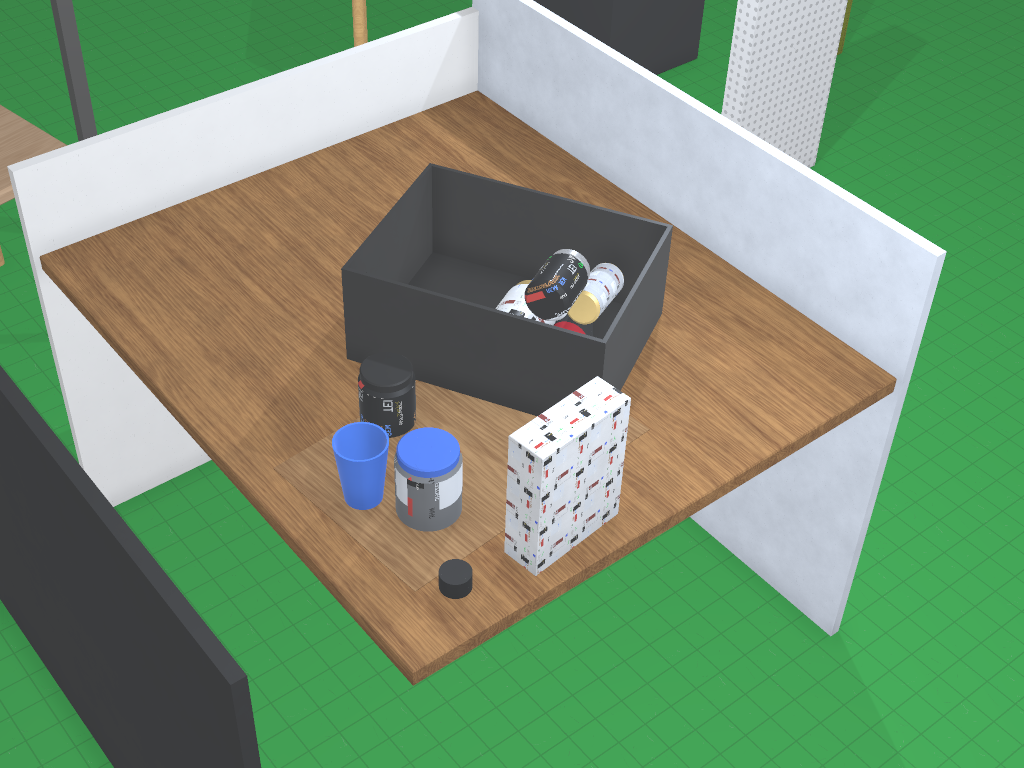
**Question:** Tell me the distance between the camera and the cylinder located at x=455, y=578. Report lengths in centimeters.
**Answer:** 181

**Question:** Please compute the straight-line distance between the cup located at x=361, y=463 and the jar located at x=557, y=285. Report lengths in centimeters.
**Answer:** 38

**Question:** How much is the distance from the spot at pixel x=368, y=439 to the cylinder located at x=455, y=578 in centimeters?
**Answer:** 24

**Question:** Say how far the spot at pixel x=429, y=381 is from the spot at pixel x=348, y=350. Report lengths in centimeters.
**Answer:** 13

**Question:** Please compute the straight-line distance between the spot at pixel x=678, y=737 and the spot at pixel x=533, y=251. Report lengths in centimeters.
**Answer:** 84

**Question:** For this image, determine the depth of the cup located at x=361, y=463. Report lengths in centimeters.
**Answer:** 186

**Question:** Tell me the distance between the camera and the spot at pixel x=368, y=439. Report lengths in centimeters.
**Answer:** 192

